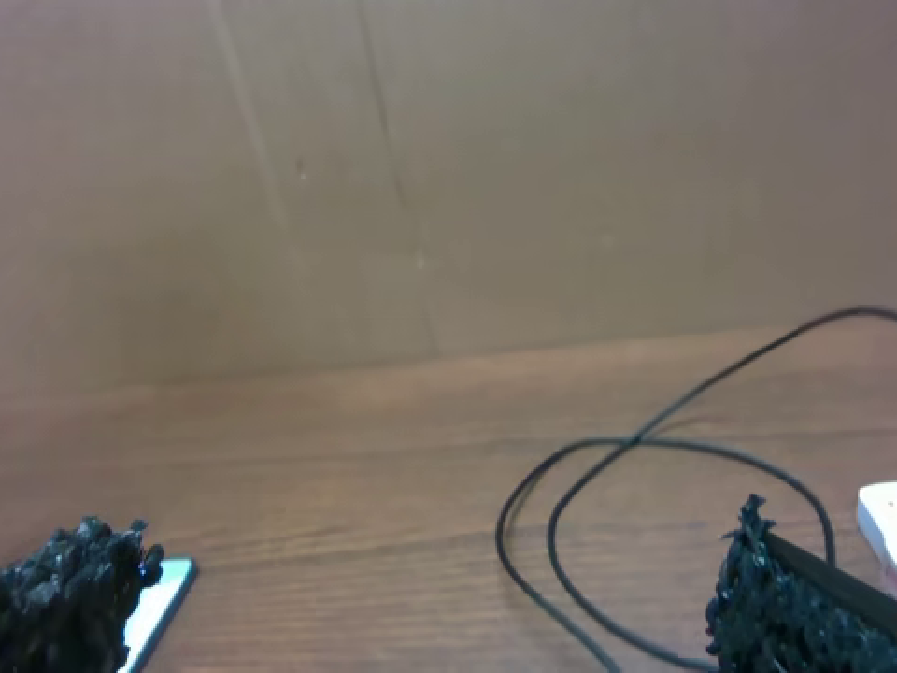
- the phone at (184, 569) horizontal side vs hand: left
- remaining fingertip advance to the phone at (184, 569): 0.270 metres
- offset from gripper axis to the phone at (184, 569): left 0.192 metres, down 0.283 metres
